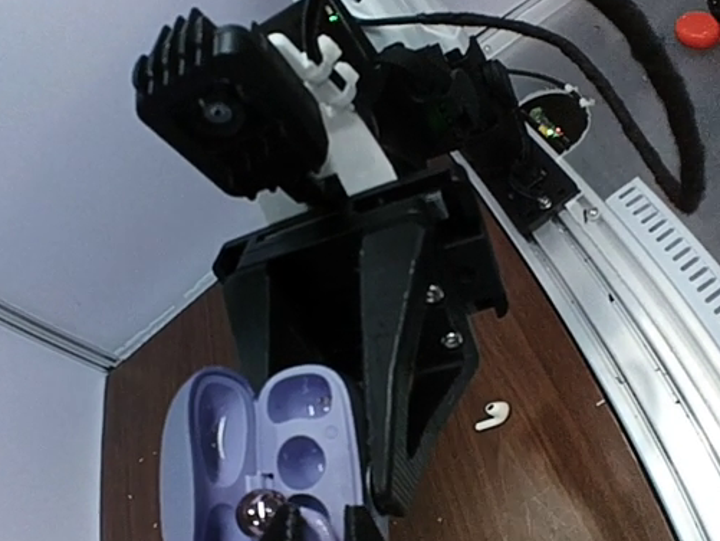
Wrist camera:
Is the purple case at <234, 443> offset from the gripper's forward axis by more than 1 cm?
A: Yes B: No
A
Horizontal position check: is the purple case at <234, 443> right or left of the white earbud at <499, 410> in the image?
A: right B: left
B
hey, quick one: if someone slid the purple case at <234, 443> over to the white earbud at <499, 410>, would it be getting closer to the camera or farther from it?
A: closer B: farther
B
